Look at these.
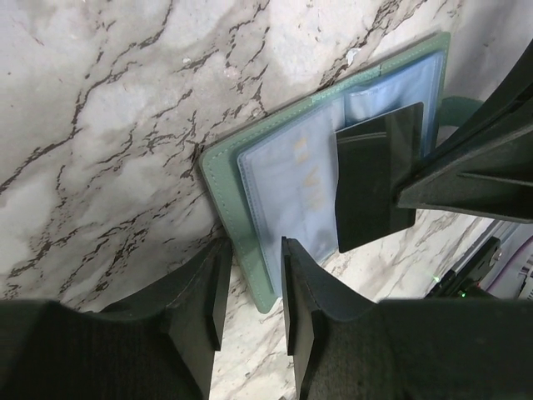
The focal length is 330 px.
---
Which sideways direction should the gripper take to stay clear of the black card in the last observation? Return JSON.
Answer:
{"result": "left"}
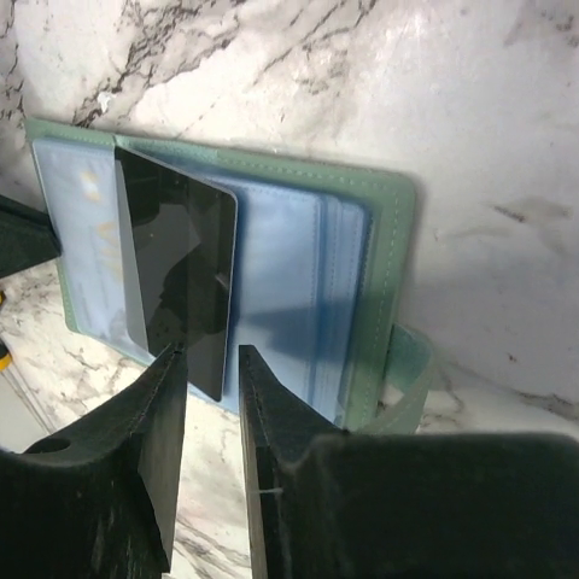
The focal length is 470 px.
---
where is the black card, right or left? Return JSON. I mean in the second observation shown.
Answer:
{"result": "left"}
